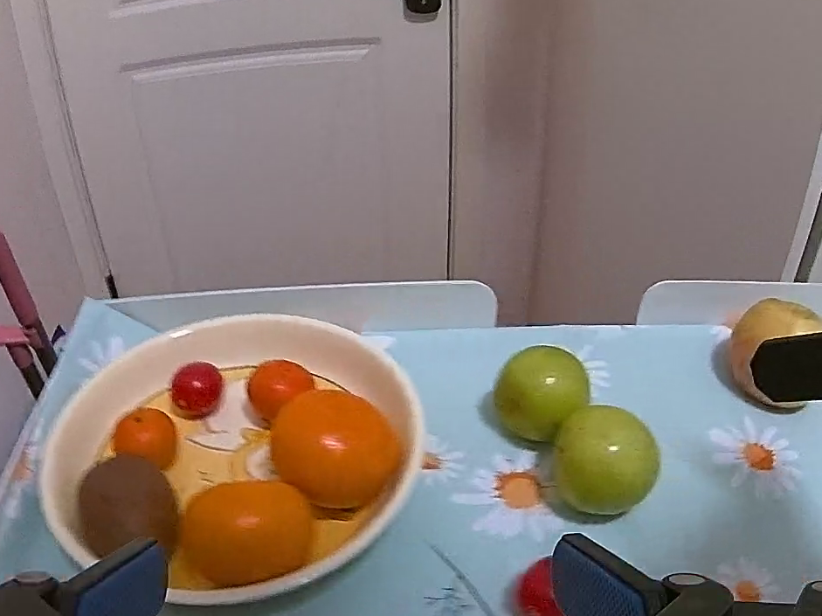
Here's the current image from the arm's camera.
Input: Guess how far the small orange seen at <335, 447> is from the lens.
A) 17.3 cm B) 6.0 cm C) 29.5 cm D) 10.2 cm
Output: C
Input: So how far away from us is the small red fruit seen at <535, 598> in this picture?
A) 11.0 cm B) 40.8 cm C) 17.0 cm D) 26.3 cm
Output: D
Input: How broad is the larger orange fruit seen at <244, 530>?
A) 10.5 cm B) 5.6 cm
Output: B
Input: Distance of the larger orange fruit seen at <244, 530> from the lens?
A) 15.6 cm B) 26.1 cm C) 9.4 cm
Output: B
